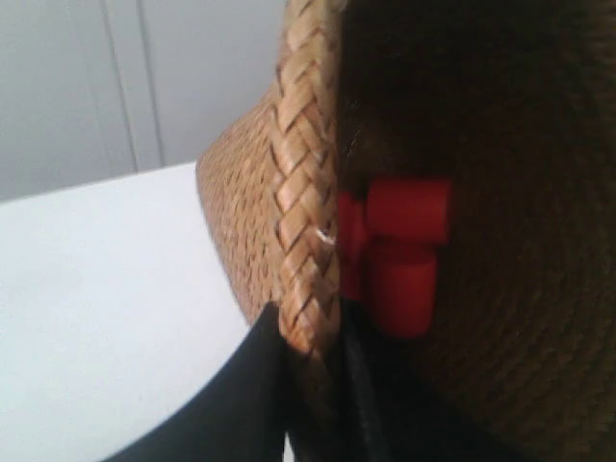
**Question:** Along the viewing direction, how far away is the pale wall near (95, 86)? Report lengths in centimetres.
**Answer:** 61.9 cm.

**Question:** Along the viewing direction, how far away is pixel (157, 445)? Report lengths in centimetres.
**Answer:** 6.2 cm.

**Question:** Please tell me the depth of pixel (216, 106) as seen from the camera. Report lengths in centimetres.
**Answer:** 74.4 cm.

